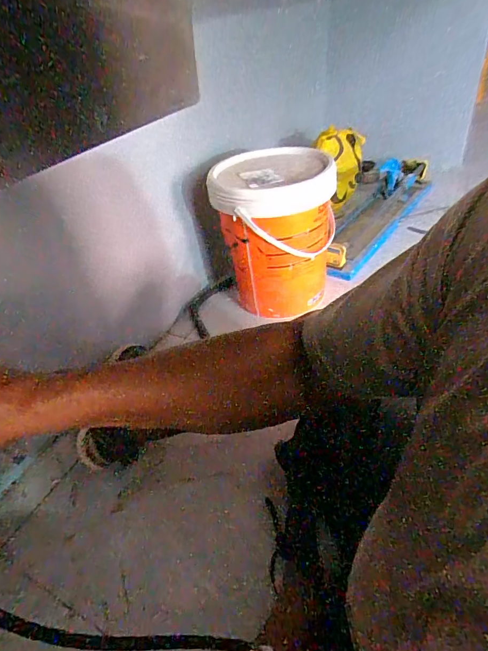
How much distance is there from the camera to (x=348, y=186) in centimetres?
140.1

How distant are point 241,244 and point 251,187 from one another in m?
0.134

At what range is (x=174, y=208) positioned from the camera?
3.317 feet

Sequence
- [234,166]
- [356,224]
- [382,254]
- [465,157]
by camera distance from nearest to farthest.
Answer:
[234,166]
[382,254]
[356,224]
[465,157]

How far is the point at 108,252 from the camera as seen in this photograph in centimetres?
106.5

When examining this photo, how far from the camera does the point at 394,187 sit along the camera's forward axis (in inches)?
57.97

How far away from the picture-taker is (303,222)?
906 millimetres

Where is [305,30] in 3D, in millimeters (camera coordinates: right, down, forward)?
(128, -614, 815)

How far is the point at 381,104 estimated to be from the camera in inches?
50.96

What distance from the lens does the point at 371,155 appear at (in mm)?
1411

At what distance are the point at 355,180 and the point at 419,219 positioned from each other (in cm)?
27.4

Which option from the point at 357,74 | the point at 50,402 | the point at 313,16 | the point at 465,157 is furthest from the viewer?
the point at 465,157

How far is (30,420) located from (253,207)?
670 millimetres

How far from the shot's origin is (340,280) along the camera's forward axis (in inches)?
46.40

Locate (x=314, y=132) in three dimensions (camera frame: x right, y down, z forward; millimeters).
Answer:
(242, -660, 1332)

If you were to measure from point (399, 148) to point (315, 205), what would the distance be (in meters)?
0.827

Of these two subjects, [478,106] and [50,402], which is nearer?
[50,402]

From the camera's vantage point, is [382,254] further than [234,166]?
Yes

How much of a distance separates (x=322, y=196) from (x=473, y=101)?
1.086m

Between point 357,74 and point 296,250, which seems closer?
point 296,250

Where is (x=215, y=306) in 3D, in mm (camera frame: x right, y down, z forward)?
(-84, -58, 1160)

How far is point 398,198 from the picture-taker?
1.483 metres

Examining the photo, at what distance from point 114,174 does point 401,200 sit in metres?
1.086
